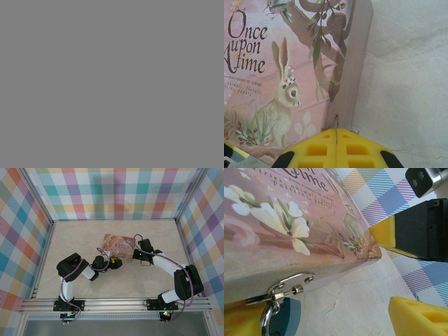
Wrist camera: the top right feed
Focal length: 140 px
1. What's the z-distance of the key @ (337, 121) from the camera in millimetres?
112mm.
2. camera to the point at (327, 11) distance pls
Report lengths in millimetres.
92mm.
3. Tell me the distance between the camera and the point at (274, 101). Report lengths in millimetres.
104mm.
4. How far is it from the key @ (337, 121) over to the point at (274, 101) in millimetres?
52mm.
